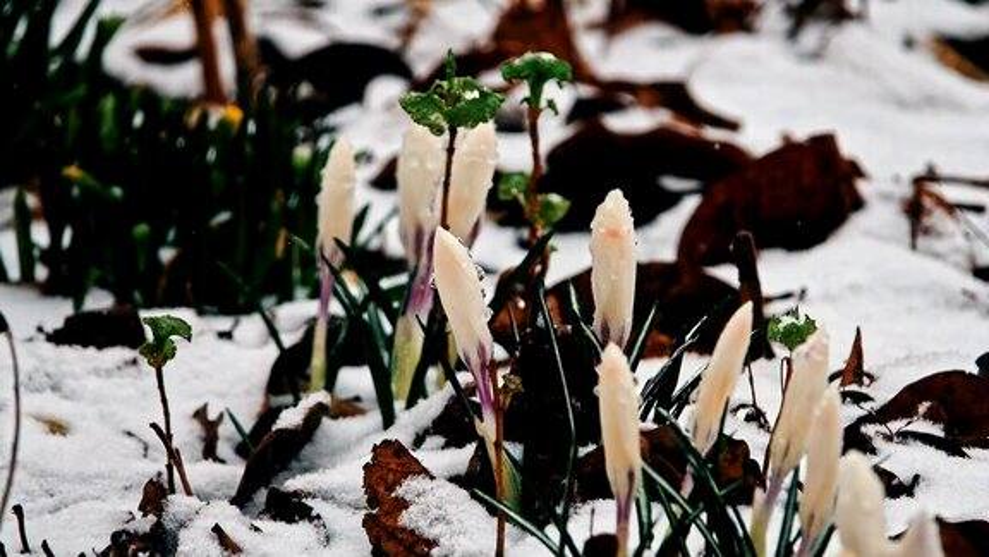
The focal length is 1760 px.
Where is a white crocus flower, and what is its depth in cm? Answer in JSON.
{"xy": [327, 244], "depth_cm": 49.7}
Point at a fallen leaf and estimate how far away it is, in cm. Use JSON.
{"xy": [775, 201], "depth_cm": 62.5}
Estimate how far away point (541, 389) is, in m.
0.447
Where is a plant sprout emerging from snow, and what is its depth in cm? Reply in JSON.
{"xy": [418, 244], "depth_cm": 48.9}
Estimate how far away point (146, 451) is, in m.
0.499
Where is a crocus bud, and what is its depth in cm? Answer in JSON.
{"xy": [464, 306], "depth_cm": 40.4}
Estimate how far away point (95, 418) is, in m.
0.510
